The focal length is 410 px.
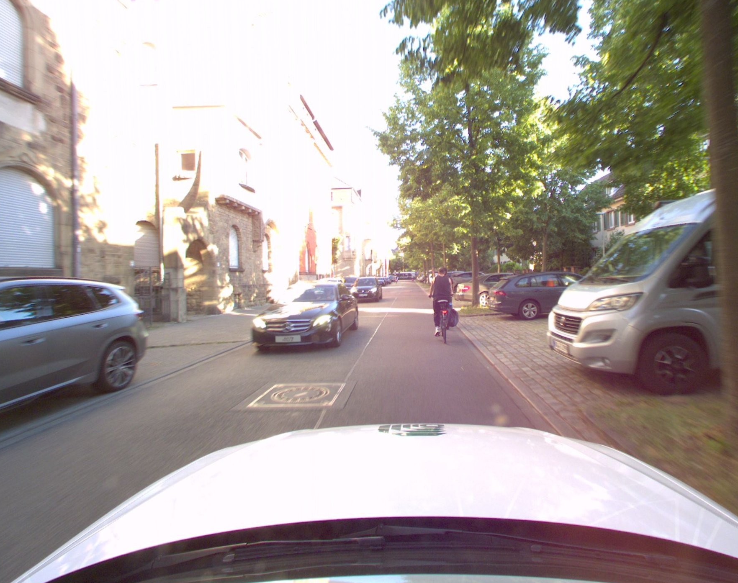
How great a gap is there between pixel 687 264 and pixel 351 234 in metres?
54.5

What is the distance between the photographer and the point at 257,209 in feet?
69.3

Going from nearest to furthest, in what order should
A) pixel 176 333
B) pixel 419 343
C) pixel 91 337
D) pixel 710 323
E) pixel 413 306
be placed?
pixel 710 323 → pixel 91 337 → pixel 419 343 → pixel 176 333 → pixel 413 306

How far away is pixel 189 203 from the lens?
57.9 feet

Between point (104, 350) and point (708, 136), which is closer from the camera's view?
point (708, 136)

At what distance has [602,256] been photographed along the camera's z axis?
620 centimetres

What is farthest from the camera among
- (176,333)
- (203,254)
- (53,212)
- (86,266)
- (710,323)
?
(203,254)

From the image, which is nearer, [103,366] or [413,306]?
[103,366]

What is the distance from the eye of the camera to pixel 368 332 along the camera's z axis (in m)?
11.0

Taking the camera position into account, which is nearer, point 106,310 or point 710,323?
point 710,323

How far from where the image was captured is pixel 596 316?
471cm

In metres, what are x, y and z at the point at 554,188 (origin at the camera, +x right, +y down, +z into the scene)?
(11.68, -6.37, 24.12)

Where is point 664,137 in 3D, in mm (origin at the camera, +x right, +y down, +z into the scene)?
(3056, -1566, 3850)

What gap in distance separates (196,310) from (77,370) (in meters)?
12.6

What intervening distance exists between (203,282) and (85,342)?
12596mm

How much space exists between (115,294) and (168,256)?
8886mm

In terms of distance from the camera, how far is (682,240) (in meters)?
6.10

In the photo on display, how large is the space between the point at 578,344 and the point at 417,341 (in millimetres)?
4792

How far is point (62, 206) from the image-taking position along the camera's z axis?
10.2m

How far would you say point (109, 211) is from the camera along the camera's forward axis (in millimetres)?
11640

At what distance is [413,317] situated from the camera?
15.2 m

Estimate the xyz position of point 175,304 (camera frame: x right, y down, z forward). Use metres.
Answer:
(-6.61, 0.43, 14.85)

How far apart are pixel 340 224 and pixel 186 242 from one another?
45015 mm
